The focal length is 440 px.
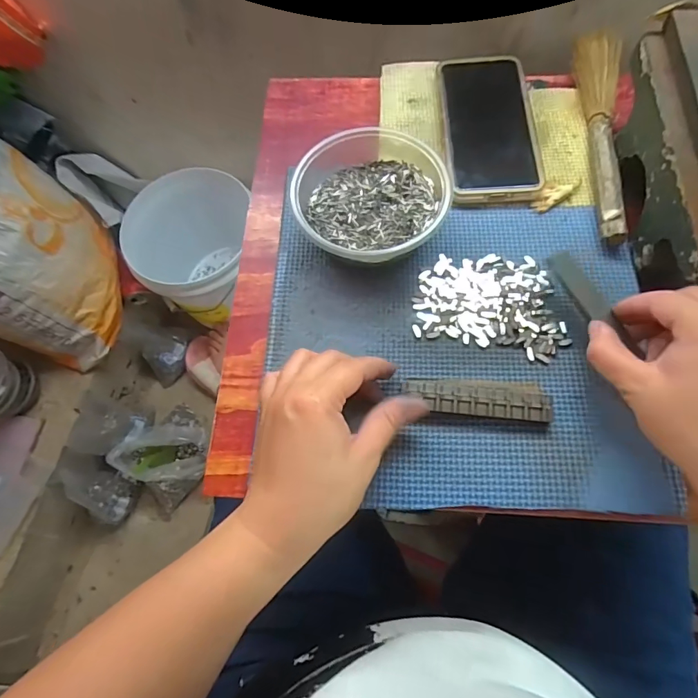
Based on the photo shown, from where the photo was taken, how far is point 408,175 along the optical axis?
0.341 m

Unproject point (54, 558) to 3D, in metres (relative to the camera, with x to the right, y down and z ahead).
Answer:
(-0.575, 0.408, 0.859)

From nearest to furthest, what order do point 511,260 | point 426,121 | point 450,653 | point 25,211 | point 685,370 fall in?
1. point 685,370
2. point 450,653
3. point 511,260
4. point 426,121
5. point 25,211

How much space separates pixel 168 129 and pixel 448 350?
798mm

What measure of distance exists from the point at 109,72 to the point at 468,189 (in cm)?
72.1

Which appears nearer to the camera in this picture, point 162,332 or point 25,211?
point 25,211

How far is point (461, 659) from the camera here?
28.6cm

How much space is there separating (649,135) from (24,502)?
1.035 metres

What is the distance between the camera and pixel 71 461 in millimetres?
856

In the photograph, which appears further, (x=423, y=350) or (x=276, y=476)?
(x=423, y=350)

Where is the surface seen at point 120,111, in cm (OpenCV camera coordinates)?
(-42.7, -44.3, 82.1)

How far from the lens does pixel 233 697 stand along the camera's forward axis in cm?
34.7

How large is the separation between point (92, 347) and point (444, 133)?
77.1cm

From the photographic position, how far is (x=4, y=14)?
0.595 m

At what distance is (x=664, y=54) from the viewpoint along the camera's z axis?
1.052ft

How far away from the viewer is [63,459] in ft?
2.749

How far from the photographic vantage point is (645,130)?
321mm

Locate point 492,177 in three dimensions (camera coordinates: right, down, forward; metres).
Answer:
(0.118, -0.141, 0.362)

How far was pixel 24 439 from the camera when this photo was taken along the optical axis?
847 mm

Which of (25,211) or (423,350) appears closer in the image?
(423,350)

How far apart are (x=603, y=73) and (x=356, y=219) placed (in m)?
0.275

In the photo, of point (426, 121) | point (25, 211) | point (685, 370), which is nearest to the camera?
point (685, 370)

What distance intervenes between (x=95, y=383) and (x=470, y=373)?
2.796 feet
